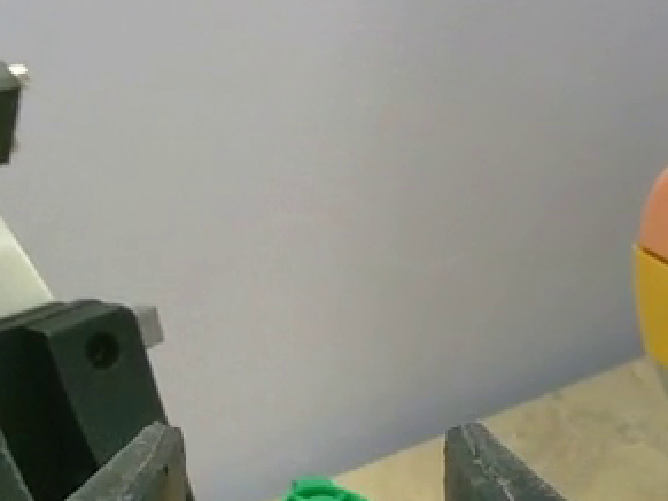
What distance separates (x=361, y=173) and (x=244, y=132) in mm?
93

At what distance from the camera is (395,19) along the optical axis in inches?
27.64

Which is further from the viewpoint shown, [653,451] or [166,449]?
[653,451]

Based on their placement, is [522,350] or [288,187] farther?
[522,350]

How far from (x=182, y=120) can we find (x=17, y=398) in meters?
0.504

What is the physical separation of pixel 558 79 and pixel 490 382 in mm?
253

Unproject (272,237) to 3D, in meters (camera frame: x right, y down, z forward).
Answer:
(-0.046, -0.008, 0.737)

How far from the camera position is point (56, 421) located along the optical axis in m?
0.201

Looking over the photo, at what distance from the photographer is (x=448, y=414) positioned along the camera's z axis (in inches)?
32.76

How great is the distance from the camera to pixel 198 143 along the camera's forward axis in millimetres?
699

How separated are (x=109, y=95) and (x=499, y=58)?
0.278 meters

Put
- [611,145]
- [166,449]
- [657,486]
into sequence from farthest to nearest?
1. [611,145]
2. [657,486]
3. [166,449]

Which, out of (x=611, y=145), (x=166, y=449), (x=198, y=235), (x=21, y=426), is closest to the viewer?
(x=166, y=449)

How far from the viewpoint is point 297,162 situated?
72.1 cm

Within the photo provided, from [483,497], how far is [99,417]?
111mm

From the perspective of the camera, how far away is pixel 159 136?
0.690 metres

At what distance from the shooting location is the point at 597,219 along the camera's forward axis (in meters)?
0.801

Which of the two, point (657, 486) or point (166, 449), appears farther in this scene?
point (657, 486)

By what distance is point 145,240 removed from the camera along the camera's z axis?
0.712 m

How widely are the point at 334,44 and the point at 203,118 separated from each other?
0.338ft

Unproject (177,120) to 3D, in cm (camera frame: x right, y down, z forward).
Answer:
(-10.7, -8.8, 68.9)

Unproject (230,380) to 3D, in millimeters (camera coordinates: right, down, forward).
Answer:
(-81, 102, 770)

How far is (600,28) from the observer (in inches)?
29.20
